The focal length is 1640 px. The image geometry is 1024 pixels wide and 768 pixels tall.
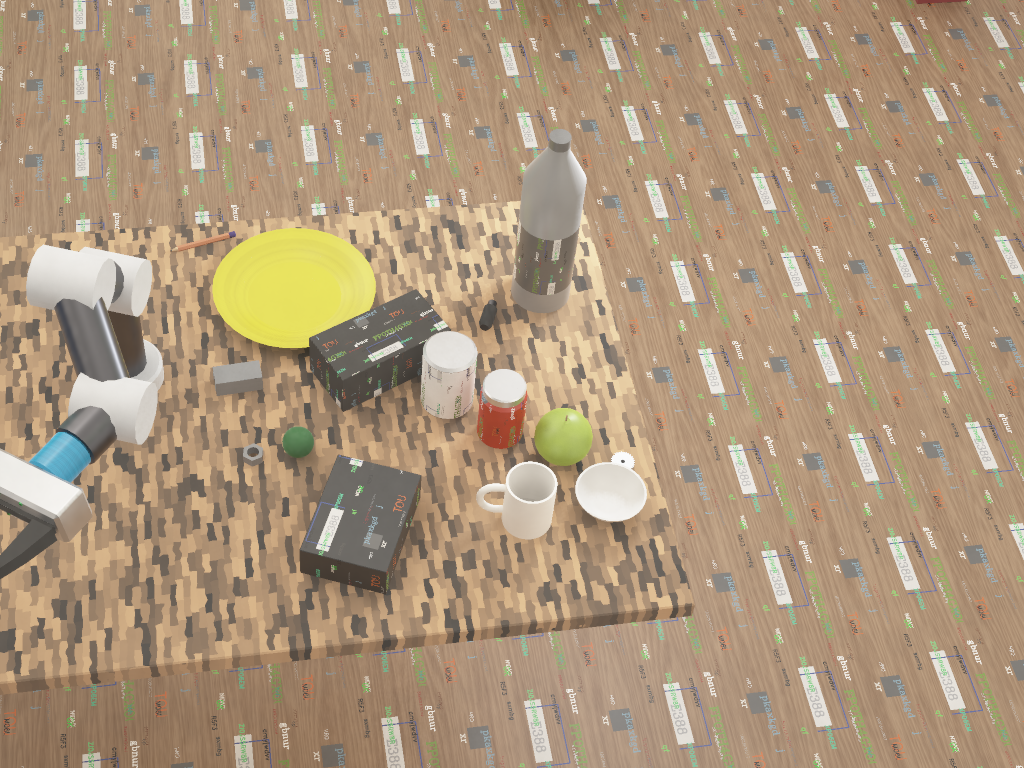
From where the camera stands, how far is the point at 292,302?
240.1 cm

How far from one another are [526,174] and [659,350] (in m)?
1.13

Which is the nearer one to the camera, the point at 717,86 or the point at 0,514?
the point at 0,514

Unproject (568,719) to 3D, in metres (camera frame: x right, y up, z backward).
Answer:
(0.097, -0.573, -2.806)

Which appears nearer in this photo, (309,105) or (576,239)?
(576,239)

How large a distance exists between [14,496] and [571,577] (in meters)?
0.71

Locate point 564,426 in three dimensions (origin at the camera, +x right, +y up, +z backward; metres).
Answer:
(0.071, -0.057, -2.208)

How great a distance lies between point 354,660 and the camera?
284.7cm

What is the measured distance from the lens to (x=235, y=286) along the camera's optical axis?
7.887ft

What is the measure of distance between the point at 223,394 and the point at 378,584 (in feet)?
1.27

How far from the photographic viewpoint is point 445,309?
2420mm

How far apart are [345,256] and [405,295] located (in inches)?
6.35

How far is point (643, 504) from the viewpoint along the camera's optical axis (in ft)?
7.19

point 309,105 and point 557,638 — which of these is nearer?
point 557,638

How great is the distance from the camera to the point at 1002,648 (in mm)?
2959

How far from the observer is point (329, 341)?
2.27 metres

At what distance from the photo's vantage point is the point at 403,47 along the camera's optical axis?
3.88m
